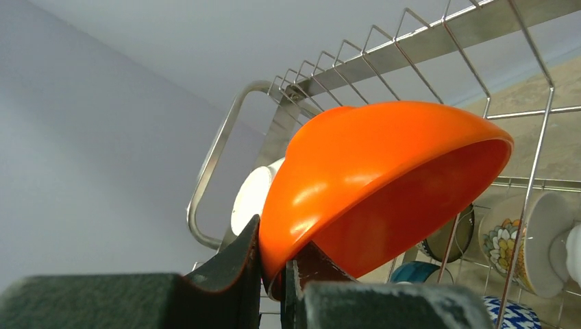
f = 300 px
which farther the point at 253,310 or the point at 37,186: The point at 37,186
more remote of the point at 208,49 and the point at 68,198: The point at 208,49
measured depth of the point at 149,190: 60.2cm
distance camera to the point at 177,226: 61.3cm
